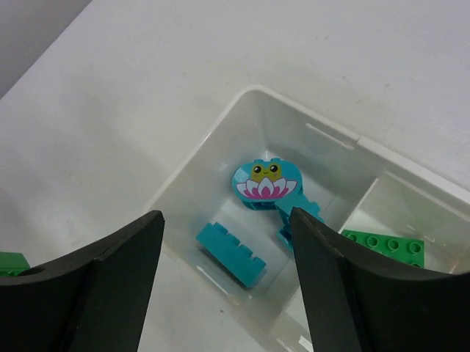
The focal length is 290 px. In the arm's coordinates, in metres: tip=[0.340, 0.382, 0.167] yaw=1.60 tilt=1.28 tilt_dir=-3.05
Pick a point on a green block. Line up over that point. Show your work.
Green block: at (407, 251)
Spot straight below the gripper: (264, 253)
Offset right in the image: about 0.118 m
Offset up in the image: about -0.006 m
Image right, in the arm's axes = (cos(yaw), sin(yaw)) = (cos(1.60), sin(1.60)) = (-0.029, 1.000)
Image up, in the arm's axes = (-sin(yaw), cos(yaw)) = (-1.000, -0.029)
Move = offset right * image right + offset up * image up = 0.118 * (-0.029, 1.000) + (-0.006) * (-1.000, -0.029) = (0.003, 0.118) m
Goal = tip + move = (0.340, 0.382) + (0.003, 0.118) = (0.343, 0.500) m
Distance to move = sqrt(0.003^2 + 0.118^2) = 0.118 m
Lined up to begin with (within 0.02 m)? 0.118 >= 0.02, so no
